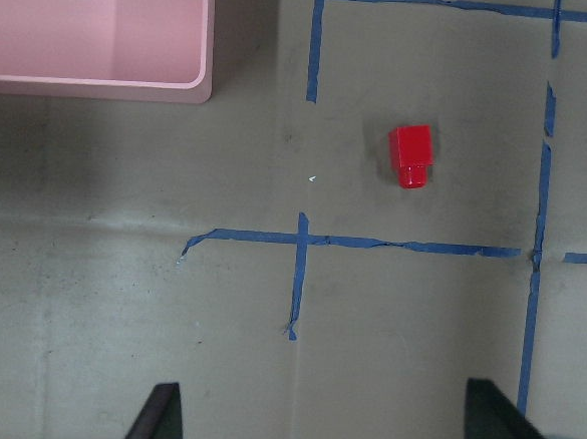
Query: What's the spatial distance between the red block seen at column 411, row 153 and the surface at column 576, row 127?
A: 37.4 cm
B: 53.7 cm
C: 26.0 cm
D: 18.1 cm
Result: D
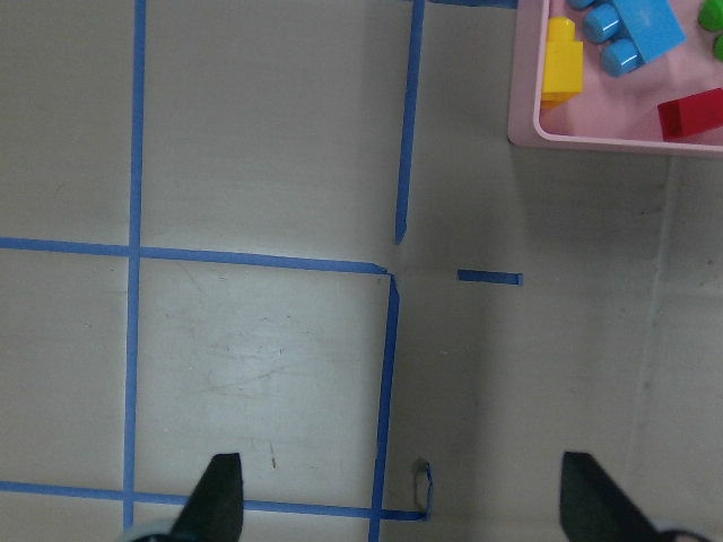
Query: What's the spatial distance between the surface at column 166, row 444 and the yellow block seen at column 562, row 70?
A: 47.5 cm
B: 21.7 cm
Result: A
